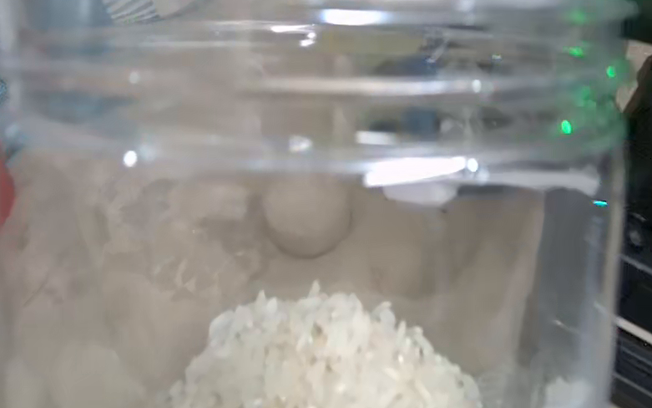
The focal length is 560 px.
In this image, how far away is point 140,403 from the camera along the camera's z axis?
0.08 metres

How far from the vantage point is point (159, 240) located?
77mm

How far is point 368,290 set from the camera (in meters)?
0.07

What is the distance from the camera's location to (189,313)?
0.07 m

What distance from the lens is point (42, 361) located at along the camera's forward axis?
0.11 m

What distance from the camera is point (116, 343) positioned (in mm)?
86

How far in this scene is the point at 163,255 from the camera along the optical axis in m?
0.08

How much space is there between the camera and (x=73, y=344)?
97 millimetres
